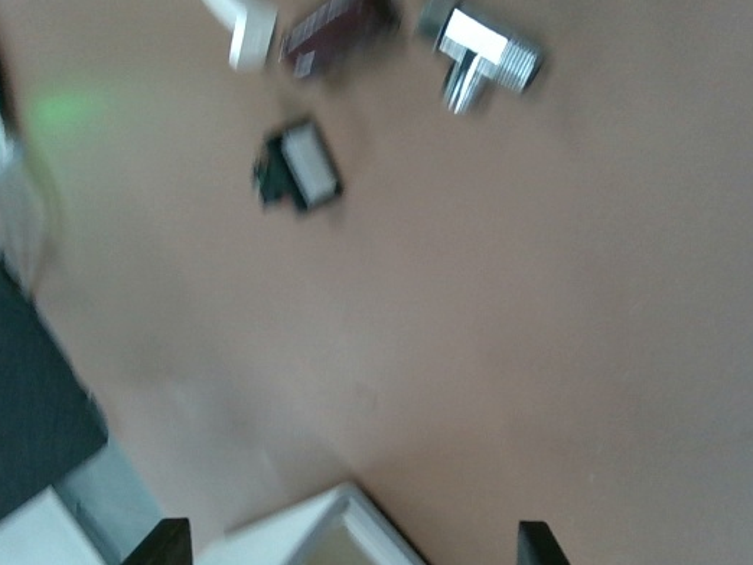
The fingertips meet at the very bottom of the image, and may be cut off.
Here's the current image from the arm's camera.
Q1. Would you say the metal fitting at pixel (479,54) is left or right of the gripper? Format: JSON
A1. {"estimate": "right"}

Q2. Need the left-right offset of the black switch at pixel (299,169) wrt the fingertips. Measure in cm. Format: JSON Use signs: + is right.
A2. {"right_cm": -4.3}

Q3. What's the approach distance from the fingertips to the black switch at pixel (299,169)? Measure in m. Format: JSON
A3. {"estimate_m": 0.177}

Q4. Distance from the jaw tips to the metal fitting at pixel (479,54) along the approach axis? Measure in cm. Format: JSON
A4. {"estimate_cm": 10.1}

